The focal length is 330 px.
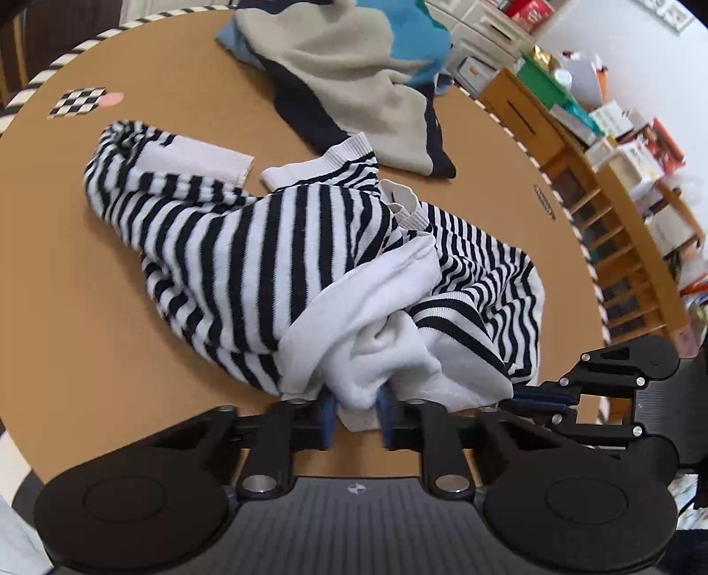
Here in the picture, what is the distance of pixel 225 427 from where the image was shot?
3.13 inches

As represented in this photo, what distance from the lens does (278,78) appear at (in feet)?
0.823

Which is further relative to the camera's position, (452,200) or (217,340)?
(452,200)

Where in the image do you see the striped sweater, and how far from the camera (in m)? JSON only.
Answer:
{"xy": [283, 248], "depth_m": 0.132}

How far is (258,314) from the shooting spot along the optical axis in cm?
12.6

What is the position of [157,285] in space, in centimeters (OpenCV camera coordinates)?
(-10.1, -1.0, 14.4)

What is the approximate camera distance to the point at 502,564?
0.125 ft

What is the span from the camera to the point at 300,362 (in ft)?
0.393

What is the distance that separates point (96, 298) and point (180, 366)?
0.209ft

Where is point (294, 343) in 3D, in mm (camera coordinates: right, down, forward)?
(-24, 14, 120)

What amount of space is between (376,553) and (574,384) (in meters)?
0.197

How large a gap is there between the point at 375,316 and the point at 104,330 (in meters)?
0.141

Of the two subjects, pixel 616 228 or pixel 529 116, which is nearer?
pixel 616 228

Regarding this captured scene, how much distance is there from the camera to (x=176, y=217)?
0.138 metres

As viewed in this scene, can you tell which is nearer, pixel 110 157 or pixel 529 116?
pixel 110 157

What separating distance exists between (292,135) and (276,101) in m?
0.045

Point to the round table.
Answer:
[67,266]

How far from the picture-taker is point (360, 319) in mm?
122

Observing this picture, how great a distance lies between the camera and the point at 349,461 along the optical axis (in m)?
0.169
